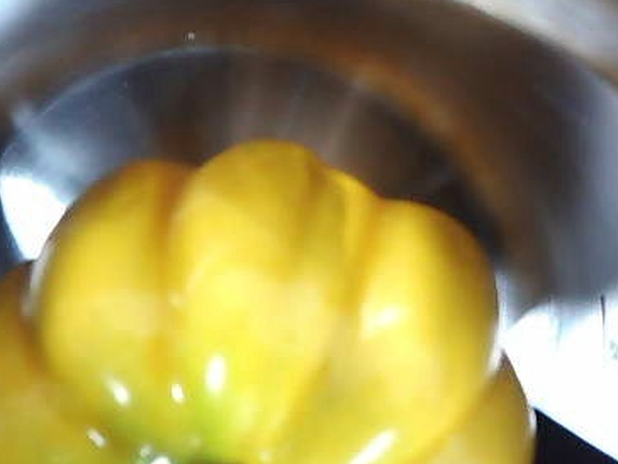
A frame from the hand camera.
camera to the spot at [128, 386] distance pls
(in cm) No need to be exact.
8 cm.
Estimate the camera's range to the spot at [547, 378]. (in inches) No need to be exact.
6 in.
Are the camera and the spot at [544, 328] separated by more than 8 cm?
Yes.
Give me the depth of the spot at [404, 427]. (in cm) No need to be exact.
8 cm.
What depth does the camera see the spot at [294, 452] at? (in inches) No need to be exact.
3 in.
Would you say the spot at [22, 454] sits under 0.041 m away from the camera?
No.
